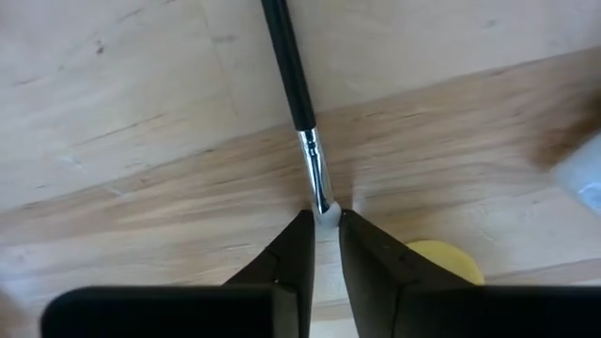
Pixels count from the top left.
1. Pixel (427, 210) is how far from the camera?
A. 13.7 in
B. 4.0 in
C. 2.2 in
D. 7.4 in
B.
2. Pixel (72, 46) and pixel (527, 184): which one is nearer to the camera?
A. pixel (527, 184)
B. pixel (72, 46)
B.
3. quick q: pixel (414, 70) under 7 in from the cam?
A. Yes
B. No
A.
4. From the camera, how far is pixel (285, 144)?
A. 1.6 in
B. 7.1 in
C. 3.4 in
D. 15.1 in
C.
5. Depth to pixel (468, 150), please.
A. 3.6 in
B. 1.8 in
A.
6. What's the z-distance of pixel (79, 34) from the camera?
A. 1.4 in
B. 2.8 in
B.
7. Measure how far pixel (427, 210) and pixel (285, 144) are from each other.
A. 8.4 in
B. 16.7 in
C. 2.1 in
D. 4.2 in
C.
